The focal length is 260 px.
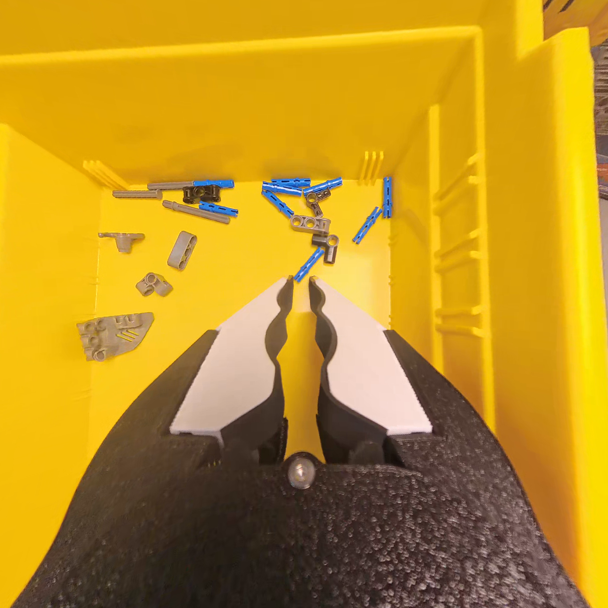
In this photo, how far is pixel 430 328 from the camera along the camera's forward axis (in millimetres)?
106

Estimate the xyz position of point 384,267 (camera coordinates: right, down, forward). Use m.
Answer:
(0.048, -0.022, 0.155)

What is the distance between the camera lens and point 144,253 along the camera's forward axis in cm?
16.5

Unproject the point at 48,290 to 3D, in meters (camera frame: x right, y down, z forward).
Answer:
(-0.137, -0.008, 0.140)

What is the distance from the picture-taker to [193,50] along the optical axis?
0.287ft

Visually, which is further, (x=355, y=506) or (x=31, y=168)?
(x=31, y=168)

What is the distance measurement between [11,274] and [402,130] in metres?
0.194

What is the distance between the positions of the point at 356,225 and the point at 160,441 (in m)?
0.140

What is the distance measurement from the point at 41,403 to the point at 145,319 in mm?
63

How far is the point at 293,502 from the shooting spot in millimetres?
48

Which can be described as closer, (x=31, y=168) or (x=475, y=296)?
(x=475, y=296)

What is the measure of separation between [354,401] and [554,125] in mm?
80

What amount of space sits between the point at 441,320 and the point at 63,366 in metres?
0.196

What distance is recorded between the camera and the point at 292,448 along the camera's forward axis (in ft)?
0.502

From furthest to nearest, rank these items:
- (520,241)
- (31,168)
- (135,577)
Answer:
(31,168) → (520,241) → (135,577)

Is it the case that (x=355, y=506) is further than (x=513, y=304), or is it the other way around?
(x=513, y=304)

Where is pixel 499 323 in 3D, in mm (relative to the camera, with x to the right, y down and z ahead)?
(56, 5, 74)

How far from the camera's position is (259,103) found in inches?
4.11

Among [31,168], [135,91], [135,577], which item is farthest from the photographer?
[31,168]

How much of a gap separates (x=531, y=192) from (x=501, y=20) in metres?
0.052

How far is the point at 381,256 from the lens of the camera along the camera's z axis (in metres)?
0.155

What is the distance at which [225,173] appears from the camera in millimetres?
154

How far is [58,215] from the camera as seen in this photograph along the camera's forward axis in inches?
5.67
